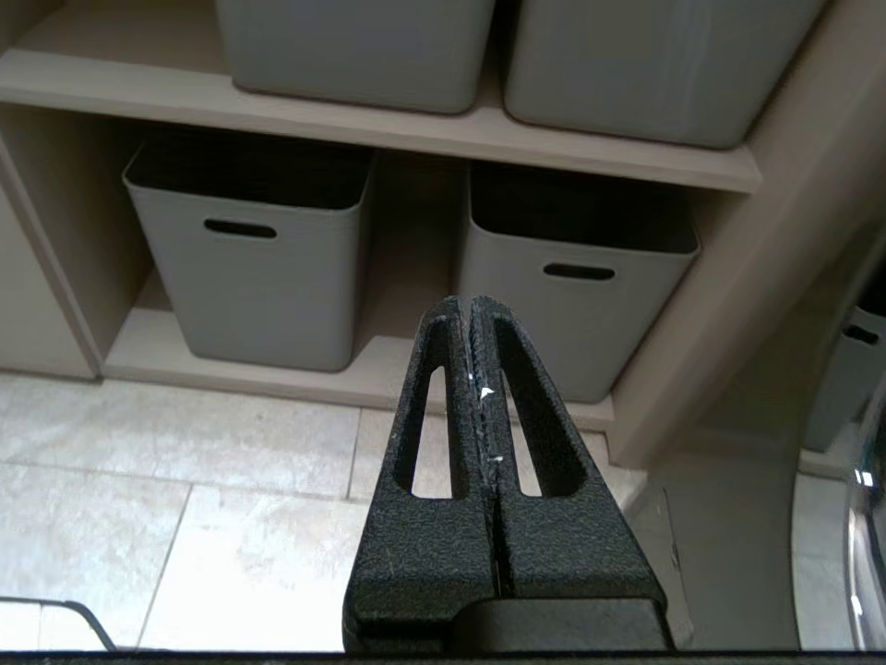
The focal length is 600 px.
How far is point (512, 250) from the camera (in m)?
0.647
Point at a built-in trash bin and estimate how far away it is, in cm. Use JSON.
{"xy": [265, 215], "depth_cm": 63.1}
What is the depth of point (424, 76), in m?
0.529
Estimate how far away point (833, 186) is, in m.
0.490
